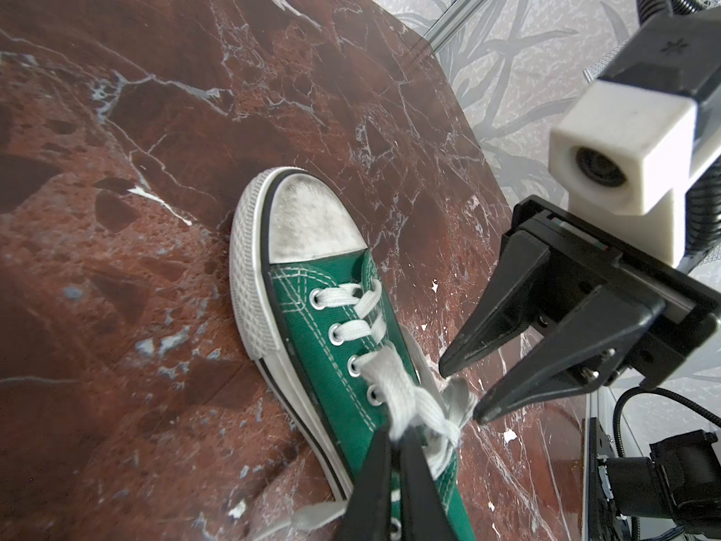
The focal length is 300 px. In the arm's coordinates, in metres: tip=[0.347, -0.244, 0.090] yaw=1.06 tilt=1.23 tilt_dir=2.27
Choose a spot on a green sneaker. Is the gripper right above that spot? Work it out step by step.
Green sneaker: at (344, 369)
Where the gripper would land: (269, 463)
Error right in the picture ≈ 0.010 m
Error up in the picture ≈ 0.035 m
Picture right, in the arm's axes = (cos(yaw), sin(yaw)) = (cos(1.06), sin(1.06)) = (0.489, 0.872)
Picture up, in the arm's axes = (-sin(yaw), cos(yaw)) = (-0.872, 0.489)
Move = error right × picture right + error up × picture up = 0.010 × (0.489, 0.872) + 0.035 × (-0.872, 0.489) = (-0.026, 0.026) m
Target = tip + move = (0.347, -0.244) + (-0.026, 0.026) = (0.321, -0.218) m
Length of the move = √((-0.026)² + 0.026²) = 0.037 m
Lined up (within 0.02 m)? 0.037 ≥ 0.02, so no
